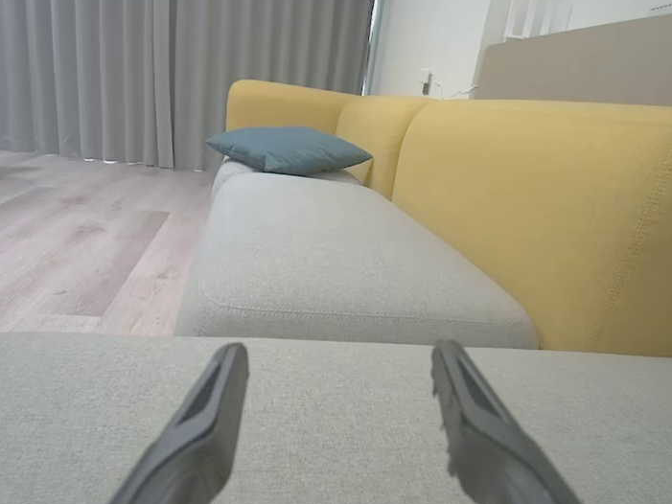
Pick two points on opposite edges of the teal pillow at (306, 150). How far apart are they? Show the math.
True size ≈ 56.8 cm
Edge pixels: (218, 150), (364, 150)
Size in the image = 364 - 218 = 146 px
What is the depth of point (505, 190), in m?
0.948
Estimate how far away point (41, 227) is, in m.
1.843
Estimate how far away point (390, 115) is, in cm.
177.8
